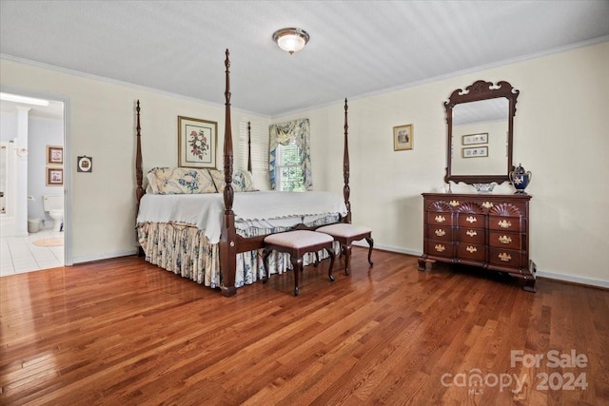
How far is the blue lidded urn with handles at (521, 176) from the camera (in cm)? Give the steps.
Edge pixels: (520, 163), (520, 193)
Real span ~ 31.0 cm
Span in the image = 193 - 163 = 30 px
Focal length ~ 300 px
Depth = focal length * real span / span in the image = 300 * 31.0 / 30 = 310.0 cm
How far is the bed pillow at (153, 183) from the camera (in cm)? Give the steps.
Edge pixels: (152, 171), (152, 193)
Real span ~ 31.0 cm
Span in the image = 193 - 171 = 22 px
Depth = focal length * real span / span in the image = 300 * 31.0 / 22 = 422.7 cm
